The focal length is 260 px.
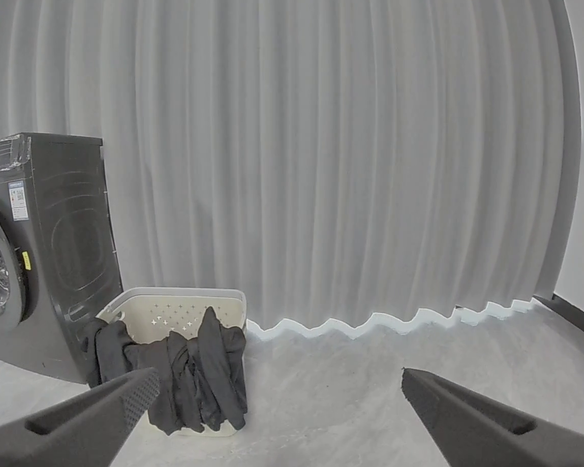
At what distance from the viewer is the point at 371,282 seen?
1.07m

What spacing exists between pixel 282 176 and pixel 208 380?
0.71 metres

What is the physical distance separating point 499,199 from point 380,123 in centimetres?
64.7

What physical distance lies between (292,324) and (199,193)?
2.299 ft

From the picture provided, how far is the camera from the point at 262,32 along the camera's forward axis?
785 mm

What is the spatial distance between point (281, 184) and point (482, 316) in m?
1.21

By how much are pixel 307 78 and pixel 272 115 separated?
0.615 feet

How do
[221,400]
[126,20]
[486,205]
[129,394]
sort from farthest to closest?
[486,205], [126,20], [221,400], [129,394]

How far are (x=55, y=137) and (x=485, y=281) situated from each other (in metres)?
1.79

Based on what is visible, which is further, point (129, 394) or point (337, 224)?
point (337, 224)

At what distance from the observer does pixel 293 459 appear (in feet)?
1.80

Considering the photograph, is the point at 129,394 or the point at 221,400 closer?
the point at 129,394

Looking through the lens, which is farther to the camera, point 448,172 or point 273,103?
point 448,172

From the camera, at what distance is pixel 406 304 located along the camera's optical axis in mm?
1107

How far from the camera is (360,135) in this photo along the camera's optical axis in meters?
0.93

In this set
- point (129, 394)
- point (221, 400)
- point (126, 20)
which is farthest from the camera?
point (126, 20)

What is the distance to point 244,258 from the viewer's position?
1030 millimetres

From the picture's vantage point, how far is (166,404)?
45.3 cm

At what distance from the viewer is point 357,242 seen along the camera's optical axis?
103.5 cm

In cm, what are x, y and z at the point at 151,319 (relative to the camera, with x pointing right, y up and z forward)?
(-43.8, -27.1, 74.4)

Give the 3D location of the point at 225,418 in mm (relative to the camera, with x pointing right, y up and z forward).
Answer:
(-138, -398, 486)

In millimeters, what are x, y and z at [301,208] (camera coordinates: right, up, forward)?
(34, 93, 993)

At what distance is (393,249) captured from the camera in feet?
3.51
